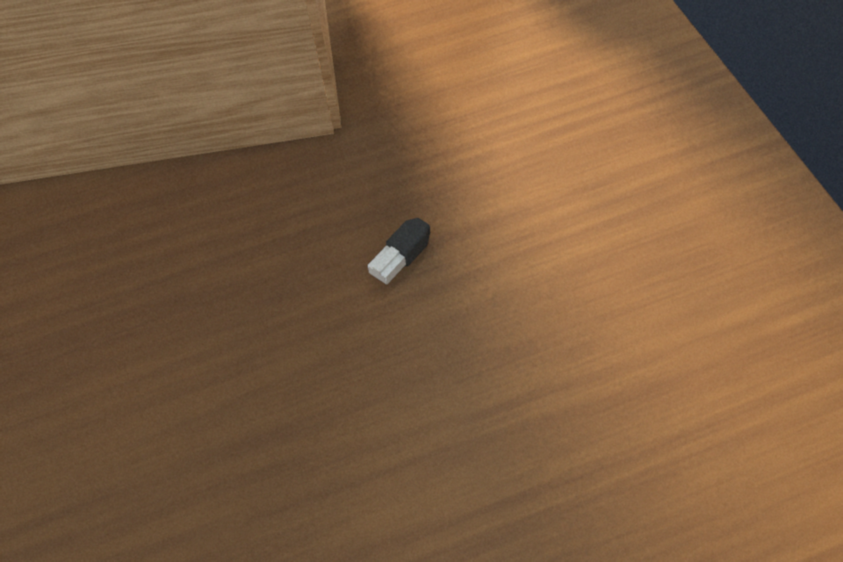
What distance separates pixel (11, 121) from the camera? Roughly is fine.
around 44 centimeters
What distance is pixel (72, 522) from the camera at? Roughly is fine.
around 38 centimeters
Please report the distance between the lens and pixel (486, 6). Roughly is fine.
around 53 centimeters
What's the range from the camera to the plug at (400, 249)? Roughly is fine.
around 43 centimeters
